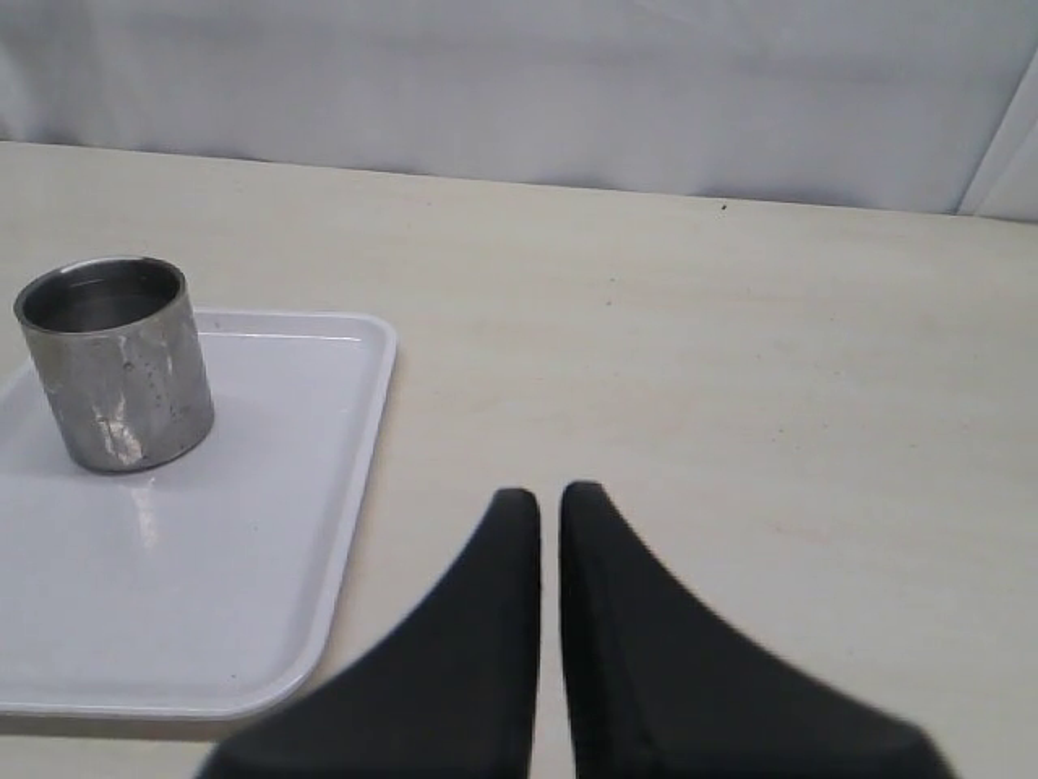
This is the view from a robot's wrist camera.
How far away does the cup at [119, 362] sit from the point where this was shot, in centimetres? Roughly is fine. roughly 36 centimetres
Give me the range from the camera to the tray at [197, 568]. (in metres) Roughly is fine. roughly 0.34 metres
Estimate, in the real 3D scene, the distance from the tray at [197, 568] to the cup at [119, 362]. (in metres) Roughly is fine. roughly 0.10 metres
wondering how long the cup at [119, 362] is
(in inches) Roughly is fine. roughly 4 inches
